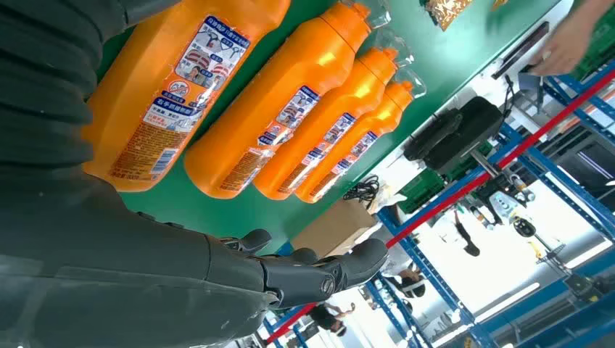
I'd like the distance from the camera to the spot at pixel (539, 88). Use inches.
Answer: Close to 40.0 in.
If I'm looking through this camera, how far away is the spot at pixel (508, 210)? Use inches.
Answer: Around 120.5 in.
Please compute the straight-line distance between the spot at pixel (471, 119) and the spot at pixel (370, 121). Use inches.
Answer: Around 20.4 in, point to point.
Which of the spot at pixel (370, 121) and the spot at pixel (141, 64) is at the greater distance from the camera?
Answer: Probably the spot at pixel (370, 121).
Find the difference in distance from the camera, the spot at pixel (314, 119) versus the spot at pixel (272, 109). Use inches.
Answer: Depth difference is 3.4 in.
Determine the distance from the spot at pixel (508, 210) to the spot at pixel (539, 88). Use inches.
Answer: Roughly 97.0 in.
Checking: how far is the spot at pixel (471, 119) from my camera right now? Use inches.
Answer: That's 34.4 in.
